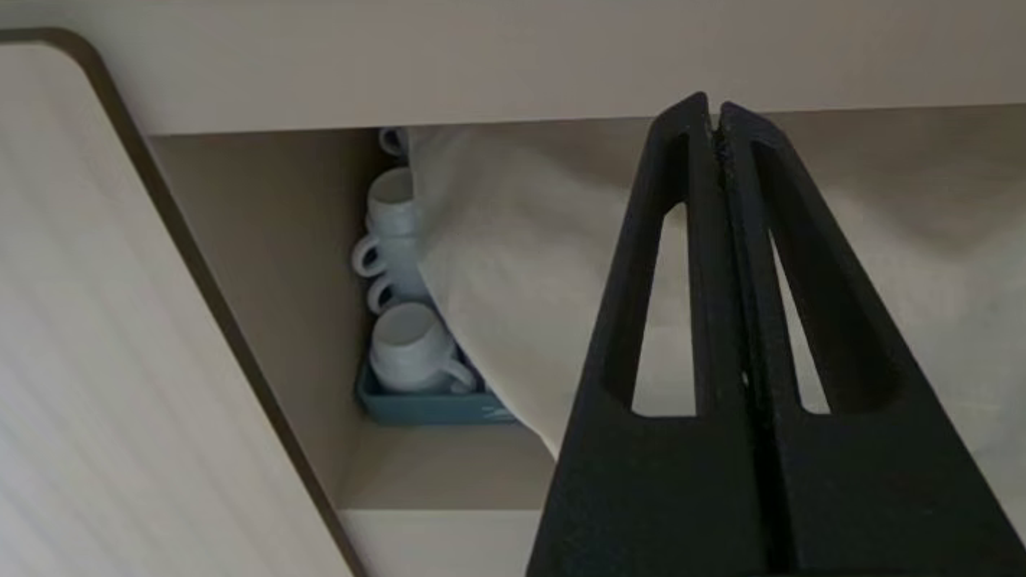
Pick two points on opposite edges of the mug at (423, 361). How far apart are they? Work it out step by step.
Physical size ≈ 7.5 cm
Edge pixels: (423, 305), (423, 393)
Size in the image = 393 − 305 = 88 px
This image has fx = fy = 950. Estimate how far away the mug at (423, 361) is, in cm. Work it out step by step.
Depth = focal length × physical size / size in the image = 950 × 7.5 / 88 = 81.0 cm
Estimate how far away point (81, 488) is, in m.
0.74
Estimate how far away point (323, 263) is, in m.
0.77
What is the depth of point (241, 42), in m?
0.48
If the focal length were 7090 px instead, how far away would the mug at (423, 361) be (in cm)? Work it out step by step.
Depth = focal length × physical size / size in the image = 7090 × 7.5 / 88 = 604.3 cm
